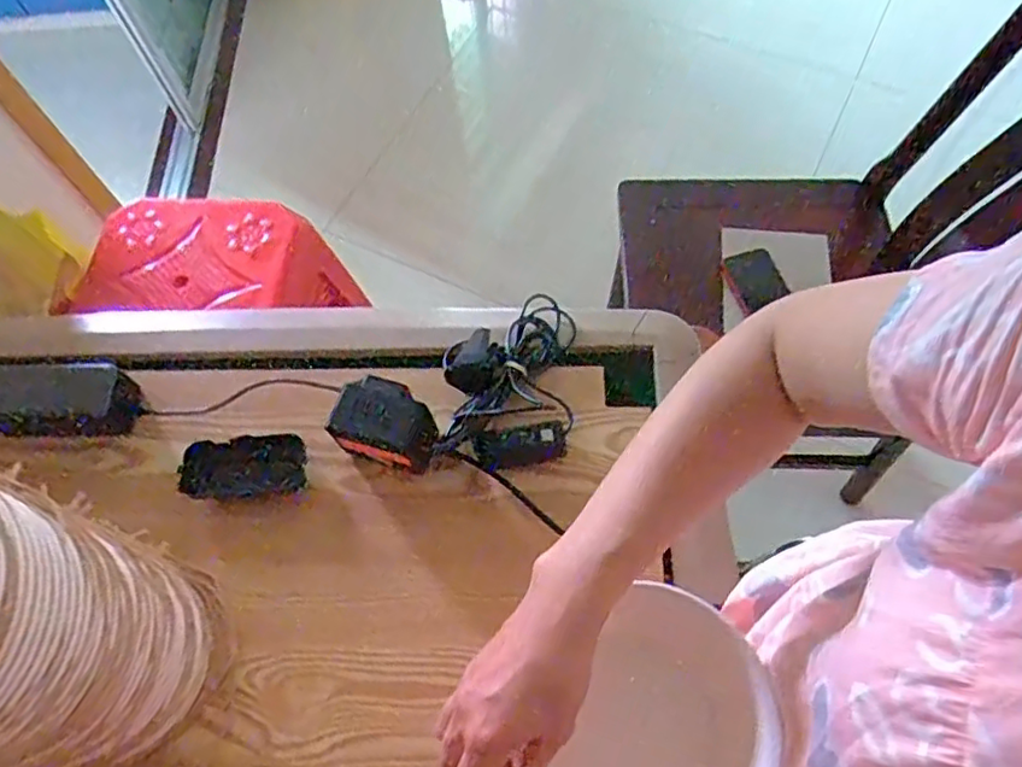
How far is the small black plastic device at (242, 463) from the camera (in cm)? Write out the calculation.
Edge pixels: (177, 470), (305, 464)
Actual size ≈ 11.5 cm
Apparent size = √((305 - 177)² + (470 - 464)²) = 128 px
Focal length ≈ 720 px
Distance from the camera = focal length · actual size / apparent size = 720 · 11.5 / 128 = 64.7 cm
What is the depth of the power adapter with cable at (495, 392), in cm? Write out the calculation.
Edge pixels: (533, 294), (533, 465)
Actual size ≈ 15.5 cm
Apparent size = 465 - 294 = 171 px
Distance from the camera = focal length · actual size / apparent size = 720 · 15.5 / 171 = 65.3 cm
